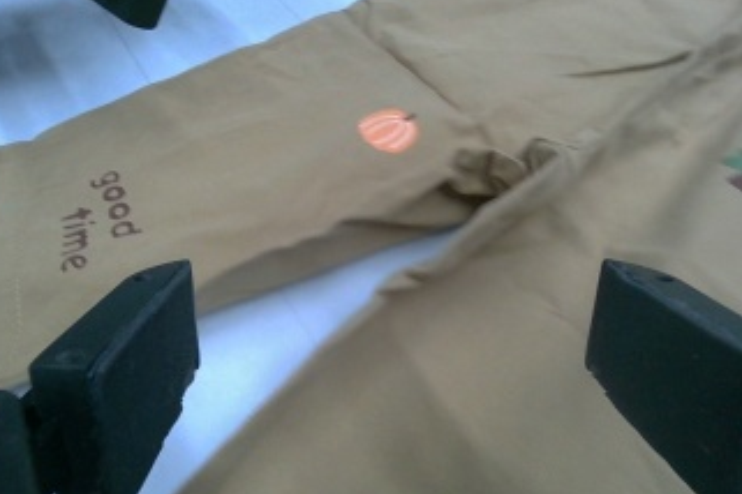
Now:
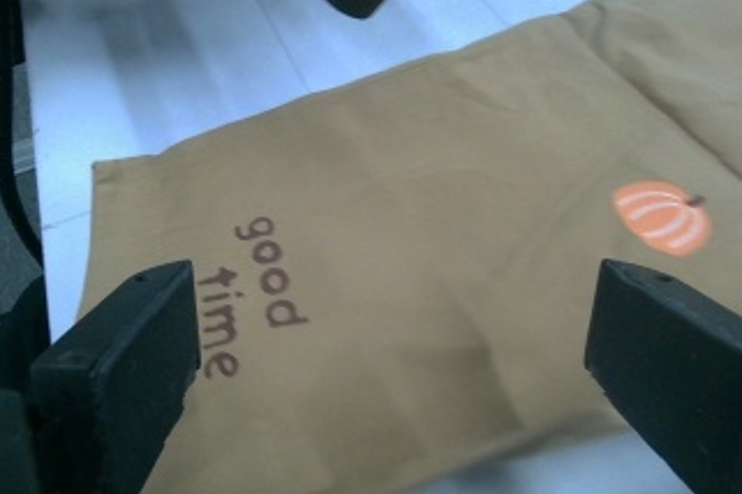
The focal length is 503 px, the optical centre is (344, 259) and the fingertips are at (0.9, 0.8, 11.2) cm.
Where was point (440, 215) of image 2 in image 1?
[241, 152]
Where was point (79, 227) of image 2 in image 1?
out of view
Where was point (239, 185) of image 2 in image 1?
[92, 153]
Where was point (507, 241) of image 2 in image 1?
[285, 161]
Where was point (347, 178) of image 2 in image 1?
[175, 138]
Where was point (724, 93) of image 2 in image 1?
[442, 49]
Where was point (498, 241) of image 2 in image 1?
[279, 162]
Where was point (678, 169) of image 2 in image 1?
[405, 100]
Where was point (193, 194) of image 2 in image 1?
[57, 163]
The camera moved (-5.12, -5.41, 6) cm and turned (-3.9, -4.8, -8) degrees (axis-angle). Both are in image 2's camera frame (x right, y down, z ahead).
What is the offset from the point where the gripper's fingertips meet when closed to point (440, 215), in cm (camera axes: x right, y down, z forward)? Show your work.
Match in image 1: (241, 152)
Lens distortion: small
Without the rotation = (241, 152) rotated by (3.9, 4.8, 8) degrees = (301, 107)
Parallax in x = 301 - 440 = -139 px
Pixels from centre = 301 - 344 = -43 px
Depth = (focal length * move right - pixels from centre * move ahead) / parallax = (503 * (-5.12) - (-43) * 6) / (-139) = (-2575.36 - (-258)) / (-139) = -2317.36 / (-139) = 16.7 cm
Right of the camera = (x - centre x) * depth / focal length = (440 - 344) * 16.7 / 503 = 3.2 cm
Down from the camera = (y - centre y) * depth / focal length = (215 - 259) * 16.7 / 503 = -1.5 cm
Offset = (right, down, depth) - fingertips = (3.2, -1.5, 16.7) - (0.9, 0.8, 11.2) = (2.3, -2.3, 5.5) cm
Is that point where the fingertips would close? no
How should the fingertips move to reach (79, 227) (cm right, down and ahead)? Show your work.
Match in image 1: out of view, so can't triangulate
Depth ≈ 17.2 cm
Right of the camera = (x - centre x) * depth / focal length = (79 - 344) * 17.2 / 503 = -9.1 cm
Down from the camera = (y - centre y) * depth / focal length = (227 - 259) * 17.2 / 503 = -1.1 cm
Offset = (right, down, depth) - fingertips = (-9.1, -1.1, 17.2) - (0.9, 0.8, 11.2) = (-10.0, -1.9, 6.0) cm
Is that point where the fingertips would close? no
